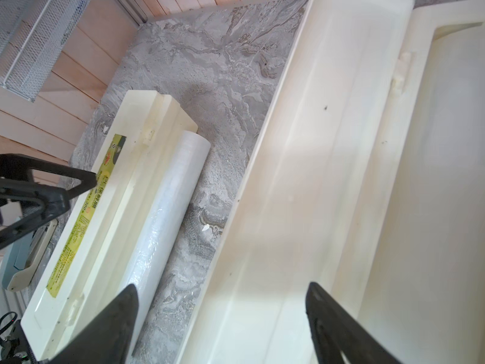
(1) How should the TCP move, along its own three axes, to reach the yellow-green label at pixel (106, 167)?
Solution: Left by 6.6 inches / down by 1.0 inches / forward by 7.9 inches.
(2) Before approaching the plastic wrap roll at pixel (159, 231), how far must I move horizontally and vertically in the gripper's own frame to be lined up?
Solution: Left by 3.4 inches / down by 3.5 inches.
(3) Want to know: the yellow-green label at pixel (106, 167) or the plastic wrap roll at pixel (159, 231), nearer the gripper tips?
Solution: The plastic wrap roll.
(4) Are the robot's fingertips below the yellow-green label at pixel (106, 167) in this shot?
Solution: Yes.
